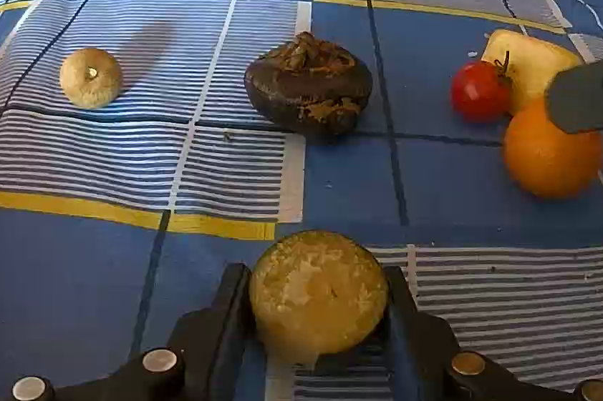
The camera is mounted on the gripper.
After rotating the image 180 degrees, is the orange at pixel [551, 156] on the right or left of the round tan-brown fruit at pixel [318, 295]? Left
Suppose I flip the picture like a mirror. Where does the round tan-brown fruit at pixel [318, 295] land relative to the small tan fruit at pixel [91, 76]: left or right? Left
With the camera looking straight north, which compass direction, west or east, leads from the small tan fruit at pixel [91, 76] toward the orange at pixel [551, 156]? East
